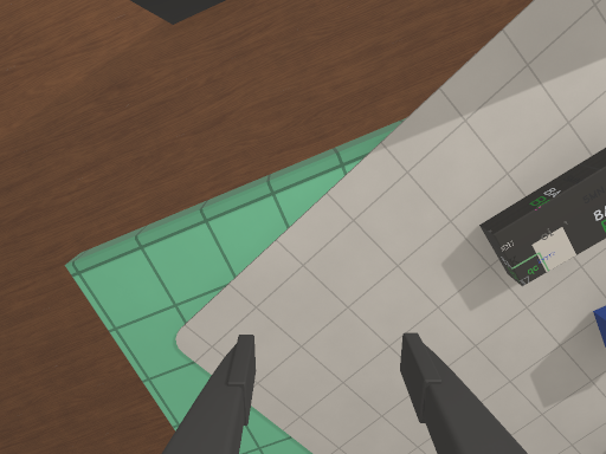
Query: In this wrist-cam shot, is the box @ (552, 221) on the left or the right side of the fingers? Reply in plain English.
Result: Aligning the TCP with the box @ (552, 221) requires a shift to the right.
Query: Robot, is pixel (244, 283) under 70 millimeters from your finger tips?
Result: No.
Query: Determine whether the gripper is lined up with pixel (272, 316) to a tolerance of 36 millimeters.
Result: No.
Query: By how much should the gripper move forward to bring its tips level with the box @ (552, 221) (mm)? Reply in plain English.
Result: The axial distance from the jaws to the box @ (552, 221) is 136 millimeters.
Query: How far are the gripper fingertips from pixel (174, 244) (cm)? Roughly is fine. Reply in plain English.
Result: Right now, pixel (174, 244) is 18 centimeters from the gripper tips.
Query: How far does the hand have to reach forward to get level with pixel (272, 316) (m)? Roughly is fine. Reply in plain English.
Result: Pixel (272, 316) lies ahead of the gripper tips, along the gripper axis, by 0.15 meters.
